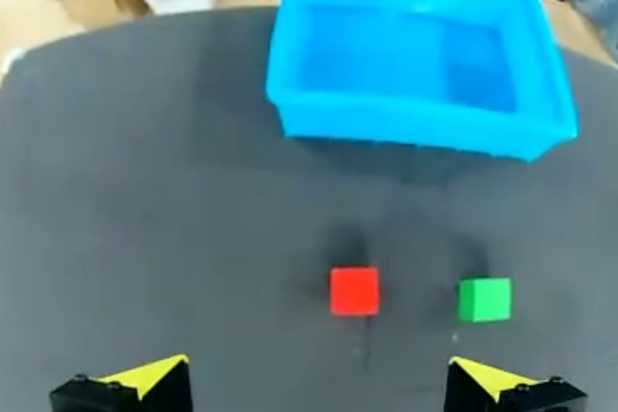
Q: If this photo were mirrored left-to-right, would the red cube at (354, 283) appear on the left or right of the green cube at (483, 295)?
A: Right.
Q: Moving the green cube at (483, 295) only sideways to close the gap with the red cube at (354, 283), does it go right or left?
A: Left.
